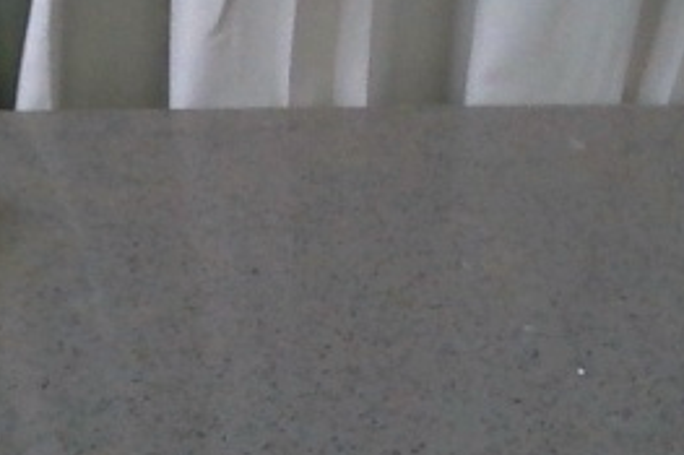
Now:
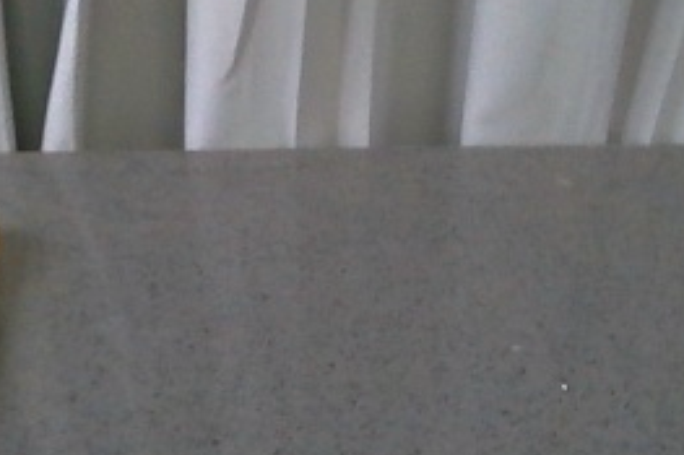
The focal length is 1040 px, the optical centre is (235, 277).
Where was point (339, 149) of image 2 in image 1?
[335, 109]
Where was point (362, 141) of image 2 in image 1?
[360, 100]
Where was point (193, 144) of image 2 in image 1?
[179, 102]
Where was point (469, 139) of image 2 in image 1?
[474, 97]
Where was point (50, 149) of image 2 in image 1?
[25, 108]
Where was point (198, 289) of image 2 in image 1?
[183, 263]
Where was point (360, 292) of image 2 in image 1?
[358, 266]
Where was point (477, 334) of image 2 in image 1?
[485, 312]
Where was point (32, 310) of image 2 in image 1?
[2, 286]
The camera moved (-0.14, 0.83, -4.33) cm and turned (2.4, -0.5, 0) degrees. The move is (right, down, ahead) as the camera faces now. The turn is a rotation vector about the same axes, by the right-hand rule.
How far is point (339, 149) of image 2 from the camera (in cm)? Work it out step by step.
Same point in image 1: (335, 109)
Lens distortion: small
With the camera's turn undone = (335, 109) rotated by (-2.4, 0.5, 0) degrees = (344, 153)
Shift in x = 344 - 339 = 5 px, too small to triangulate
Depth by eye ≈ 69.4 cm
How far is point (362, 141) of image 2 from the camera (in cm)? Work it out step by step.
Same point in image 1: (360, 100)
Lens distortion: small
With the camera's turn undone = (360, 100) rotated by (-2.4, 0.5, 0) degrees = (368, 144)
Shift in x = 368 - 362 = 6 px, too small to triangulate
Depth by eye ≈ 69.2 cm
